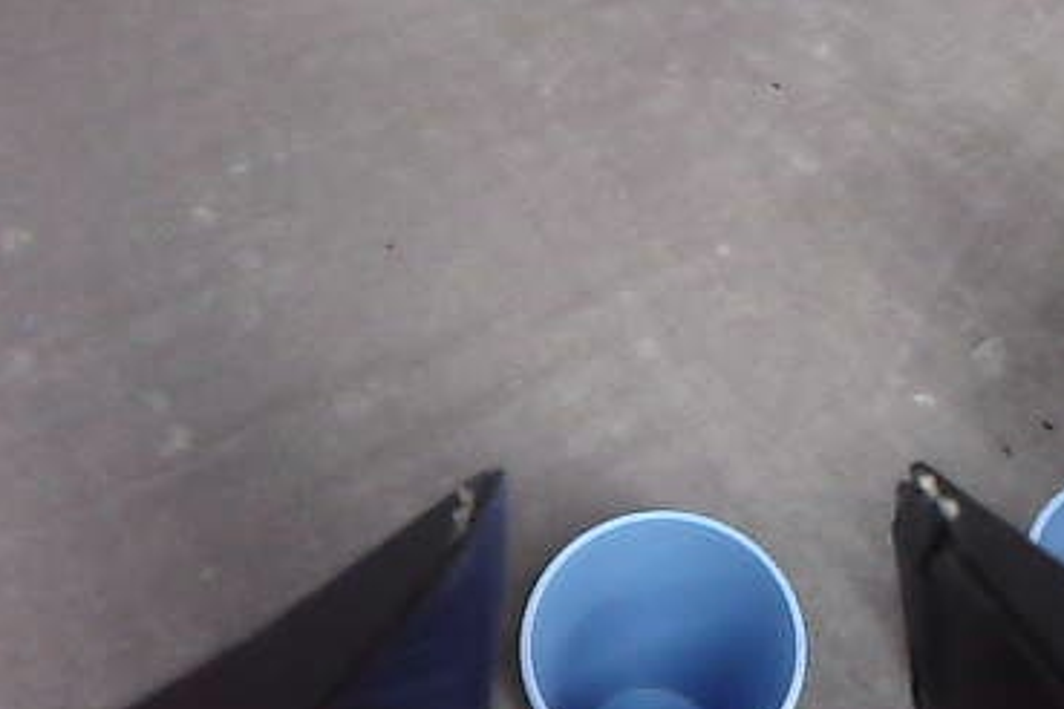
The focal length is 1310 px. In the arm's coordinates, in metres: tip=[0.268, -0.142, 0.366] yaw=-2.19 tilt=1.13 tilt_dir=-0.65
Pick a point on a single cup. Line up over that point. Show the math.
Single cup: pixel (661, 681)
Spot straight below the gripper: below the picture
Offset right in the picture ~ 0.002 m
Offset up in the picture ~ 0.149 m
Picture right, in the arm's axes = (cos(yaw), sin(yaw)) = (cos(-2.19), sin(-2.19)) = (-0.580, -0.814)
Picture up, in the arm's axes = (-sin(yaw), cos(yaw)) = (0.814, -0.580)
Move = offset right * picture right + offset up * picture up = 0.002 * (-0.580, -0.814) + 0.149 * (0.814, -0.580) = (0.120, -0.088) m
New position = tip + move = (0.268, -0.142) + (0.120, -0.088) = (0.388, -0.230) m
Distance to move = sqrt(0.120**2 + (-0.088)**2) = 0.149 m
Lined up to begin with (within 0.02 m)? 0.149 >= 0.02, so no
